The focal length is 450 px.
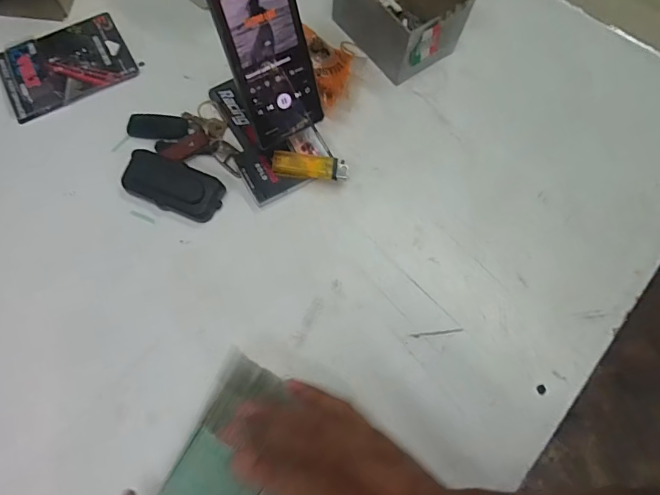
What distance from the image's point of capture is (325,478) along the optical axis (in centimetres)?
22.7

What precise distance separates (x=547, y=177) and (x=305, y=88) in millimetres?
292

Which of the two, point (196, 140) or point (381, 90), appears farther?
point (381, 90)

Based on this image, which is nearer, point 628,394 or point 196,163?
point 196,163

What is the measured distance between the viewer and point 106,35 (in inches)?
21.79

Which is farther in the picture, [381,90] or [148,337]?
[381,90]

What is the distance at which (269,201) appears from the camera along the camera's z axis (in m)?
0.479

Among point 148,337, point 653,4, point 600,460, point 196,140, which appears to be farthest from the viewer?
point 600,460

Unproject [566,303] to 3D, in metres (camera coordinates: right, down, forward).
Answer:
(0.236, 0.056, 0.469)

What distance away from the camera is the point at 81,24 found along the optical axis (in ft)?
1.822

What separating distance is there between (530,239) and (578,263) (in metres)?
0.054

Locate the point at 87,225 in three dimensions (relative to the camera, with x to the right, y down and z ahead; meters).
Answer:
(-0.262, -0.024, 0.469)

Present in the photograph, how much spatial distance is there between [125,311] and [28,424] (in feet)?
0.412

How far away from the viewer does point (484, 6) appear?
0.620 meters

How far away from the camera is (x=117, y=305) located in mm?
438

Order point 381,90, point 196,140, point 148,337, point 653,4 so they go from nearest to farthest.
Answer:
point 148,337 → point 196,140 → point 381,90 → point 653,4

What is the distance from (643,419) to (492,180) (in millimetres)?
900

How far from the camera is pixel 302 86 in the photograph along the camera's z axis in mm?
426

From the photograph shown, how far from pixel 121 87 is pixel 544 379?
560mm

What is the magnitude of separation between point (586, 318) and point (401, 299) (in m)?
0.183

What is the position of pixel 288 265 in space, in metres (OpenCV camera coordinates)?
(-0.044, 0.018, 0.465)

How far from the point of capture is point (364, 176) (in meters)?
0.504

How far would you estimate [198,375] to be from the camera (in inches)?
16.51
